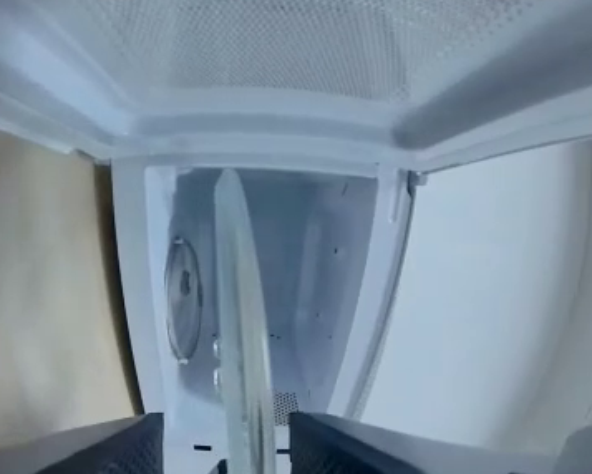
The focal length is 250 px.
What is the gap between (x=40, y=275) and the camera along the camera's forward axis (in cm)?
10.0

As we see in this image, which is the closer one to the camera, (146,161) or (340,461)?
(340,461)

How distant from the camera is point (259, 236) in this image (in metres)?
0.453

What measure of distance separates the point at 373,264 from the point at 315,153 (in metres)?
0.102

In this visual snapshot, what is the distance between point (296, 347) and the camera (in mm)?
426

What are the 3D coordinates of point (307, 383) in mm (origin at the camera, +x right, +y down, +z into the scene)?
(25, 207, 323)

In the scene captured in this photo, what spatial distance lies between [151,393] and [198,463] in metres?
0.115

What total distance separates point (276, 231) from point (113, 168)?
0.316 metres

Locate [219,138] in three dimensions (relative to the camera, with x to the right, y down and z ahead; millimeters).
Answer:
(-41, -58, 139)

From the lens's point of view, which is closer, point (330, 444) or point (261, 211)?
point (330, 444)

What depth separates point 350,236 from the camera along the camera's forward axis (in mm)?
246

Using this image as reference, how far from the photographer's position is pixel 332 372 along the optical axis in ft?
0.781

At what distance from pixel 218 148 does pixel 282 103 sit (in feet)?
0.185

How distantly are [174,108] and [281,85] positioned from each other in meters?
0.053

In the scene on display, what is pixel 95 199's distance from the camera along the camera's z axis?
16.1cm

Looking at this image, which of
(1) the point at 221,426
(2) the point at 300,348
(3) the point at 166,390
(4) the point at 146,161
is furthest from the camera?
(2) the point at 300,348

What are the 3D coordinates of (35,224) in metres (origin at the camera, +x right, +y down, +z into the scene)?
(-0.146, -0.016, 0.098)

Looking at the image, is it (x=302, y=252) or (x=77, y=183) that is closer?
(x=77, y=183)

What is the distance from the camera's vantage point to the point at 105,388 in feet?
0.512

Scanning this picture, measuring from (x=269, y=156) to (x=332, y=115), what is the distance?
0.186 ft

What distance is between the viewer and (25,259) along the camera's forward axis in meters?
0.089

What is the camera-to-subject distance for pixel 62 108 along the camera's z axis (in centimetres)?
7.0

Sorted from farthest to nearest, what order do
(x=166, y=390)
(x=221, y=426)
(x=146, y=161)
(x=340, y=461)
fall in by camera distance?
1. (x=221, y=426)
2. (x=166, y=390)
3. (x=146, y=161)
4. (x=340, y=461)
